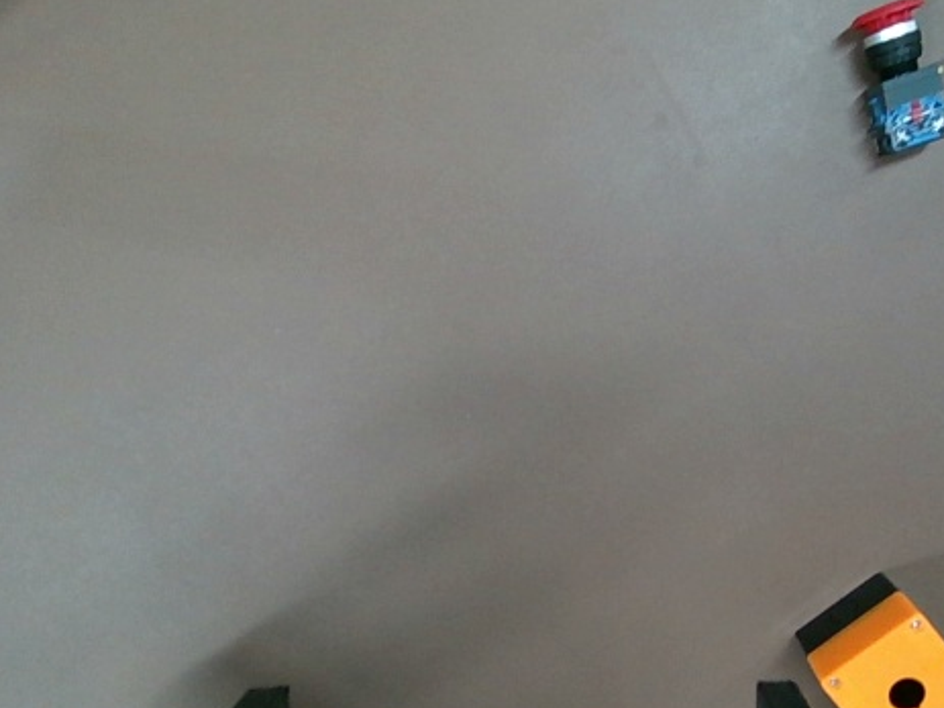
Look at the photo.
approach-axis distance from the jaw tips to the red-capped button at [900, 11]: 11 inches
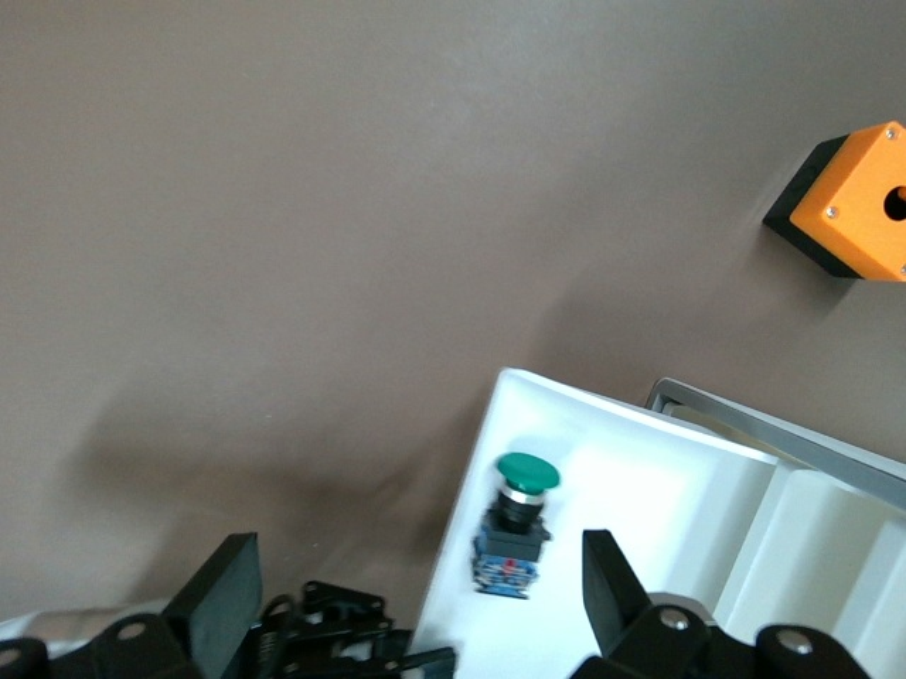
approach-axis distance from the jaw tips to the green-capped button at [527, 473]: 6 inches
